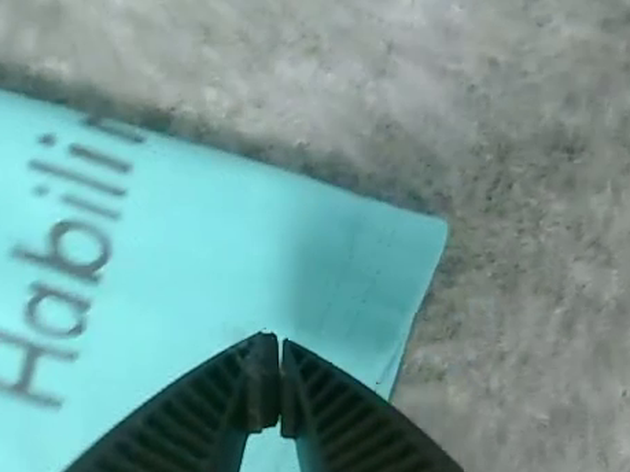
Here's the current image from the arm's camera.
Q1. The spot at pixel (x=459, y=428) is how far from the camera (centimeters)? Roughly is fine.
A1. 15 cm.

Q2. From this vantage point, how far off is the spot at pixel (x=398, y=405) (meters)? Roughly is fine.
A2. 0.15 m.

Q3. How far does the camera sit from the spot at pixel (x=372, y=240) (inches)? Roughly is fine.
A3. 5 in.

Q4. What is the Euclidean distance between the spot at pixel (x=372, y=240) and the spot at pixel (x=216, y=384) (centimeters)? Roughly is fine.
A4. 4 cm.

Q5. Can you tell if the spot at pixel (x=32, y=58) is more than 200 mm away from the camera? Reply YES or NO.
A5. NO.

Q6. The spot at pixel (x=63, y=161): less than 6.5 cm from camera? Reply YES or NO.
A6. NO.

